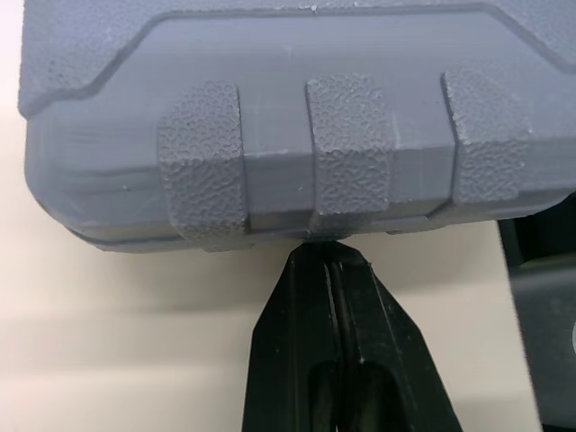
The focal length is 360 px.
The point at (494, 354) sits 0.098 m from the camera.
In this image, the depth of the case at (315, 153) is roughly 0.055 m.
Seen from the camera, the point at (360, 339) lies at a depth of 0.059 m.
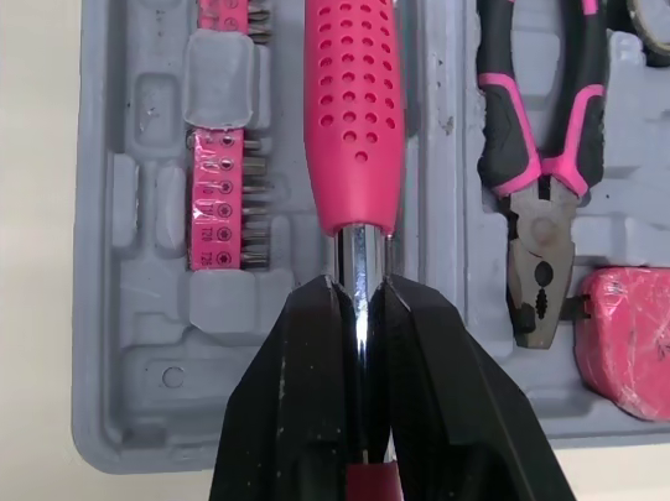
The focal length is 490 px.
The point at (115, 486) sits 0.154 m from the camera.
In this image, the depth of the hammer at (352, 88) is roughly 0.098 m.
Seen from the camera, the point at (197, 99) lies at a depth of 0.153 m.
